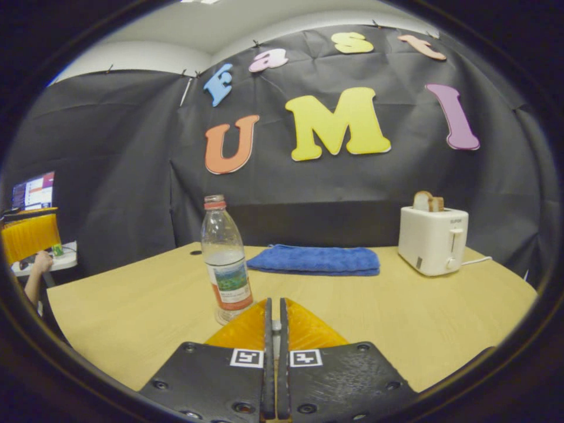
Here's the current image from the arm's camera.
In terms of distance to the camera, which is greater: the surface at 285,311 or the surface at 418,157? the surface at 418,157
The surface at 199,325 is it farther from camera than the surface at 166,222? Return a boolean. false
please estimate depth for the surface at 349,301 about 11.8 inches
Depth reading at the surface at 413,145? about 18.4 inches
